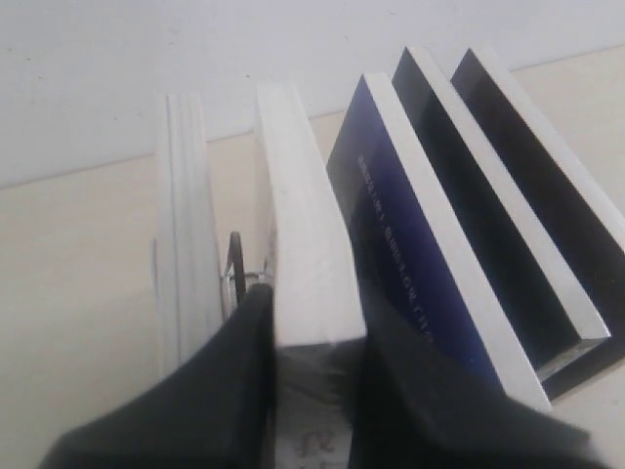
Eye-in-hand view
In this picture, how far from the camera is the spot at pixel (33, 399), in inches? Roughly 11.8 in from the viewpoint.
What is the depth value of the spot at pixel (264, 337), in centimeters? That's 9.1 cm.
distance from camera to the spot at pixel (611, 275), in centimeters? Looks like 15.7 cm.
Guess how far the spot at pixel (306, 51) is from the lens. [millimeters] Close to 434 mm.
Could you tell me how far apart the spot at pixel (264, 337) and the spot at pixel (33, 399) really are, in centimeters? Roughly 27.9 cm.
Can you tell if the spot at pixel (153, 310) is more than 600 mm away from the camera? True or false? False
